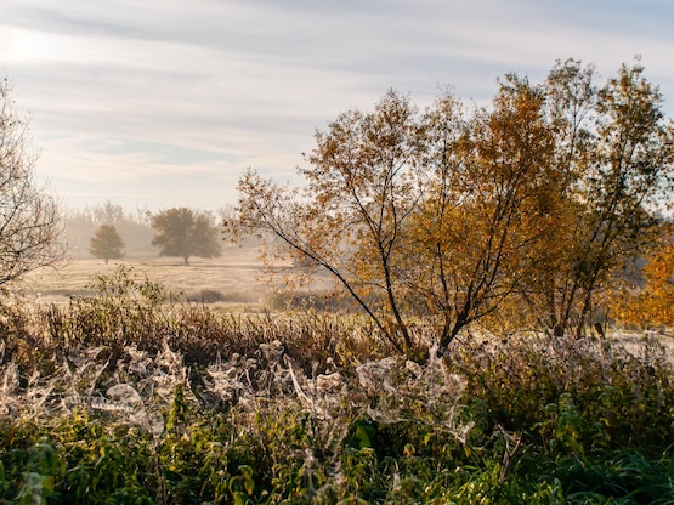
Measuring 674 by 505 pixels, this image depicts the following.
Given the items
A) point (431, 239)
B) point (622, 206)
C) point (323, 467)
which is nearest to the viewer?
point (323, 467)

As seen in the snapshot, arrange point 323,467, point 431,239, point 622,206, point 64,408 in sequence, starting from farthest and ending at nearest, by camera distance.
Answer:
point 622,206 → point 431,239 → point 64,408 → point 323,467

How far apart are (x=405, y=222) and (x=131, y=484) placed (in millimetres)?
6465

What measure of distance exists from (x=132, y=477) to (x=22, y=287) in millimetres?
10841

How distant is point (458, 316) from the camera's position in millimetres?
9696

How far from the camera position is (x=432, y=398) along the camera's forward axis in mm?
4797

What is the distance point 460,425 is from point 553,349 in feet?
7.20

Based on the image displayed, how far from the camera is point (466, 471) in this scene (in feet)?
14.7

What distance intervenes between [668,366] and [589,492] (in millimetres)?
2461

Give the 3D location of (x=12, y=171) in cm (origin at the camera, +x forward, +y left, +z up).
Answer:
(1374, 651, 162)

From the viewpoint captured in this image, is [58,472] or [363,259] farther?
[363,259]

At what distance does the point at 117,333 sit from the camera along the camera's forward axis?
40.1 ft

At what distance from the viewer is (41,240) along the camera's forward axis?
13.7 m

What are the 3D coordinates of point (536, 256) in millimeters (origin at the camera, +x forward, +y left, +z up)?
(9578, -2740, -58)

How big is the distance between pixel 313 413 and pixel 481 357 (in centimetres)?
208

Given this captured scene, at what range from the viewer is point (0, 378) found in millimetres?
8597

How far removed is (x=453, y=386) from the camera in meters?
5.07

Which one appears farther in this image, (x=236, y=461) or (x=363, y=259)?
(x=363, y=259)

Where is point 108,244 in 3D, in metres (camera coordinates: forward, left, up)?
(59.11, 19.66, 0.68)

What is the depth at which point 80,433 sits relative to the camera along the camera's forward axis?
4.77 m

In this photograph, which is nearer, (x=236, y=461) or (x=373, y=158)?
(x=236, y=461)

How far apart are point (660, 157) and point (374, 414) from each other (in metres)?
8.50

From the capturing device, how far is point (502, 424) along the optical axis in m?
5.59
